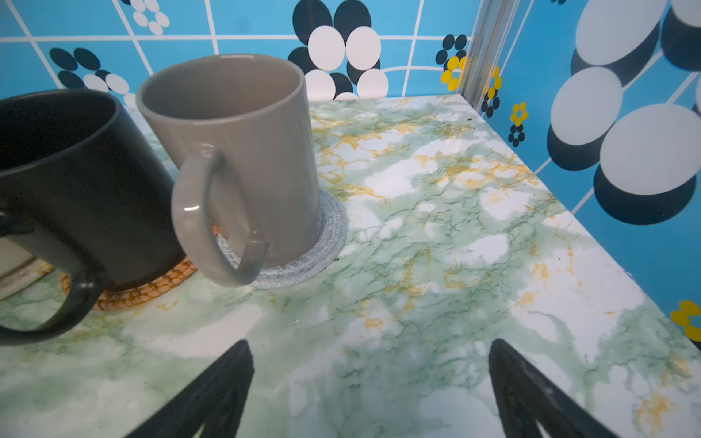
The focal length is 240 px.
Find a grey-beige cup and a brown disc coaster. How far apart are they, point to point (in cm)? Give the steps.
Grey-beige cup: at (225, 107), depth ~ 16.5 cm
Brown disc coaster: at (118, 300), depth ~ 16.9 cm
Difference in the image plane ~ 14.5 cm
Depth difference = 16.9 - 16.5 = 0.4 cm
Straight-line distance = sqrt(difference in the image plane**2 + depth difference**2) = sqrt(14.5**2 + 0.4**2) = 14.5 cm
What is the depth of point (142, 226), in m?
0.156
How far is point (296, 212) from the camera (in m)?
0.163
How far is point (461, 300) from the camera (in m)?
0.185
